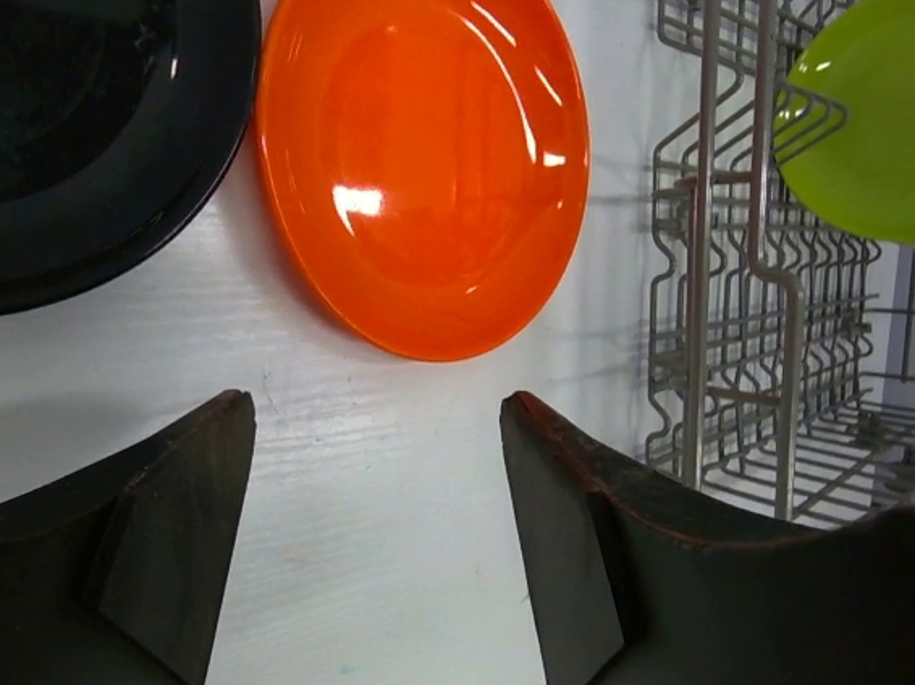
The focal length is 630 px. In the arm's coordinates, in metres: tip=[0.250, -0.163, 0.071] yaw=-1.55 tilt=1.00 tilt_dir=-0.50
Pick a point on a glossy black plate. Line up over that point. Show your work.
Glossy black plate: pixel (34, 100)
Going straight down, the gripper lands at: (261, 376)
Offset right in the picture ≈ -0.061 m
Offset up in the picture ≈ 0.072 m
Picture right, in the arm's axes = (cos(yaw), sin(yaw)) = (cos(-1.55), sin(-1.55)) = (0.021, -1.000)
Picture up, in the arm's axes = (-sin(yaw), cos(yaw)) = (1.000, 0.021)
Move = offset right × picture right + offset up × picture up = -0.061 × (0.021, -1.000) + 0.072 × (1.000, 0.021) = (0.071, 0.063) m
Goal = tip + move = (0.250, -0.163) + (0.071, 0.063) = (0.321, -0.100) m
Length of the move = √(0.071² + 0.063²) = 0.095 m
Lined up before moving (within 0.02 m)? 0.095 ≥ 0.02, so no
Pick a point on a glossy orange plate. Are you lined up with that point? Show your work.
Glossy orange plate: pixel (422, 141)
Going straight down, the gripper lands at: (261, 376)
Offset right in the picture ≈ 0.061 m
Offset up in the picture ≈ 0.080 m
Picture right, in the arm's axes = (cos(yaw), sin(yaw)) = (cos(-1.55), sin(-1.55)) = (0.021, -1.000)
Picture up, in the arm's axes = (-sin(yaw), cos(yaw)) = (1.000, 0.021)
Move = offset right × picture right + offset up × picture up = 0.061 × (0.021, -1.000) + 0.080 × (1.000, 0.021) = (0.081, -0.059) m
Goal = tip + move = (0.250, -0.163) + (0.081, -0.059) = (0.331, -0.222) m
Length of the move = √(0.081² + (-0.059)²) = 0.100 m
Lined up (within 0.02 m)? 0.100 ≥ 0.02, so no
